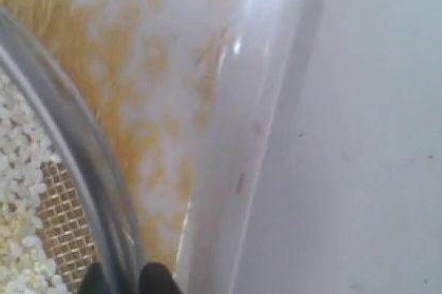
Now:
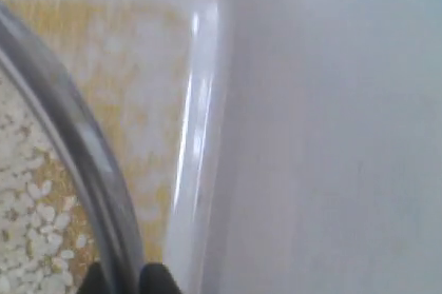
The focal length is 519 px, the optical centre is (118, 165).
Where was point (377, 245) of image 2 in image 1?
[438, 257]
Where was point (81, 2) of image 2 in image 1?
out of view
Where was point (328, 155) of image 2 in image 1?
[389, 141]
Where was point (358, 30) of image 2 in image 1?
out of view
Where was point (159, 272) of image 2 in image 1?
on the gripper
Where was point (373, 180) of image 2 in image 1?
out of view
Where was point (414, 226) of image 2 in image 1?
out of view
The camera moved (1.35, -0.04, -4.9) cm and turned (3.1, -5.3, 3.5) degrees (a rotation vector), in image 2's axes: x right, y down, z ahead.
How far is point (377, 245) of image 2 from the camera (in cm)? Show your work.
In image 1: (438, 257)
Lens distortion: too large to triangulate
Depth by eye ≈ 18.8 cm
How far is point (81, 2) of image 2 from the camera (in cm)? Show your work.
In image 1: out of view, so can't triangulate
Depth by eye ≈ 21.1 cm
